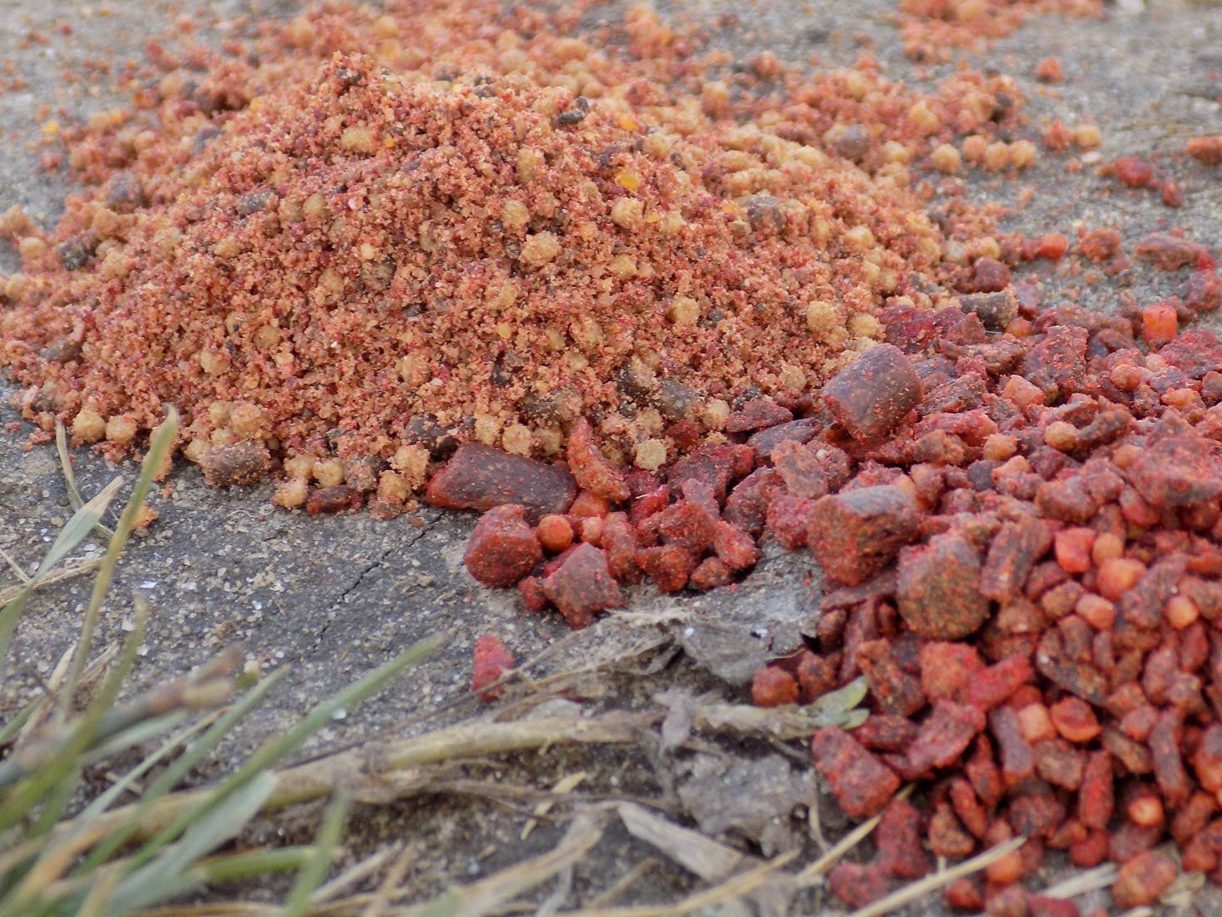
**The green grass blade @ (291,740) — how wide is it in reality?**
0.1 inches

